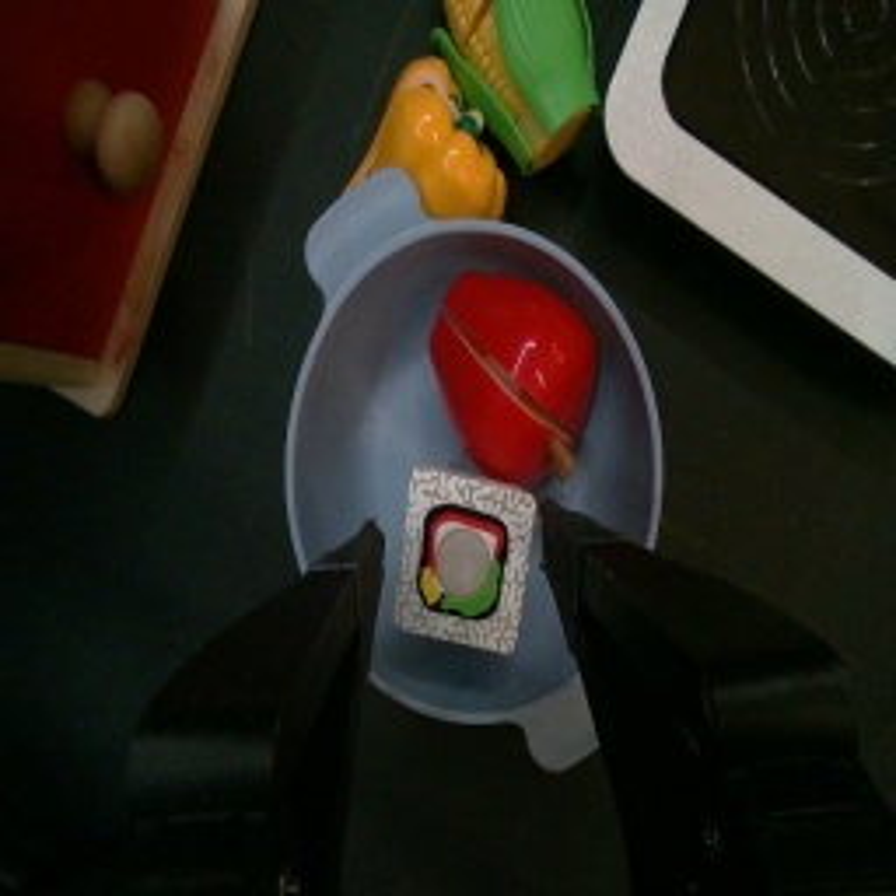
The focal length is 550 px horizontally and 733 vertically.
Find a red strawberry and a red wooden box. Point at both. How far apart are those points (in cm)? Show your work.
Red strawberry: pixel (523, 365), depth ≈ 16.8 cm
Red wooden box: pixel (106, 176), depth ≈ 16.1 cm
Gap across the image ≈ 13.1 cm
Depth gap = 16.8 - 16.1 = 0.7 cm
Total distance = √(gap across the image² + depth gap²) = √(13.1² + 0.7²) = 13.1 cm
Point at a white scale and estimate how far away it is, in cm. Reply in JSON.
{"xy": [789, 159], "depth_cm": 18.5}
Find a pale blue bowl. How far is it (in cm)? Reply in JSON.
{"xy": [344, 369], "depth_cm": 18.7}
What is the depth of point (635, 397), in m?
0.170
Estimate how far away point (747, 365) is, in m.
0.217
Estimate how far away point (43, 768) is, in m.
0.232
